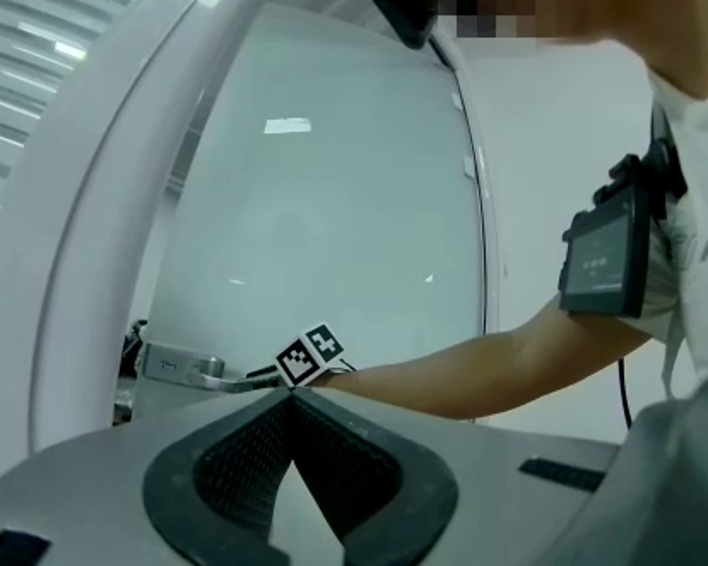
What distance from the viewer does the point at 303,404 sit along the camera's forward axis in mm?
99

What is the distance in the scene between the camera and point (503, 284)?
85.3 cm

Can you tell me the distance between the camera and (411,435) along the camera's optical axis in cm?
8.0

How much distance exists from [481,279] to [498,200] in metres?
0.358

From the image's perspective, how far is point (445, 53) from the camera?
911 millimetres

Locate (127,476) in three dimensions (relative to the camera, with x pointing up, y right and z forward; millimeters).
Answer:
(-50, -51, 39)

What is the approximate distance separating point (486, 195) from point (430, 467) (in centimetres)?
98.8

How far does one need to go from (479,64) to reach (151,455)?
186.2cm

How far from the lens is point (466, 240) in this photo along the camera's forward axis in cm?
76.3

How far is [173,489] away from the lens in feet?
0.134

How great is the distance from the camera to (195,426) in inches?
2.77

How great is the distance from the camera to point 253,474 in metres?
0.079

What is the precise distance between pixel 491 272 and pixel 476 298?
0.364ft

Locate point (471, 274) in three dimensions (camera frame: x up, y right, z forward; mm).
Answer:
(22, 345, 766)

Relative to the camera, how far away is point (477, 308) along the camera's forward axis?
786 mm

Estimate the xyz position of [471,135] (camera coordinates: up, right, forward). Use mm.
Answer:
(550, 477, 917)
